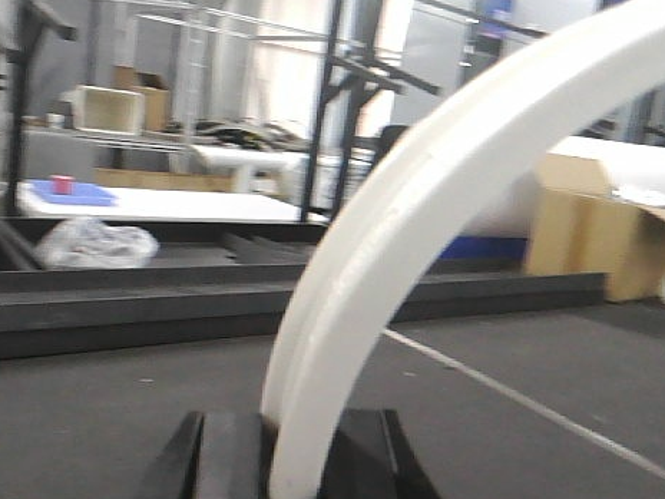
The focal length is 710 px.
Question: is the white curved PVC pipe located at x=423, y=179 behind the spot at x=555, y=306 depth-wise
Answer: Nope

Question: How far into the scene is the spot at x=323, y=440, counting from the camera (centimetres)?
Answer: Around 9.8 centimetres.

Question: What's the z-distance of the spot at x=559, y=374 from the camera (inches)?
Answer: The depth is 47.1 inches.

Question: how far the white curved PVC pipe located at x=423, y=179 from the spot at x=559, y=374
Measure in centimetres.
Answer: 117.5 centimetres

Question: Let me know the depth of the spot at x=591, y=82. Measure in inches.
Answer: The depth is 3.8 inches.

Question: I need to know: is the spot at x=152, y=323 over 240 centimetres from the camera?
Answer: Nope

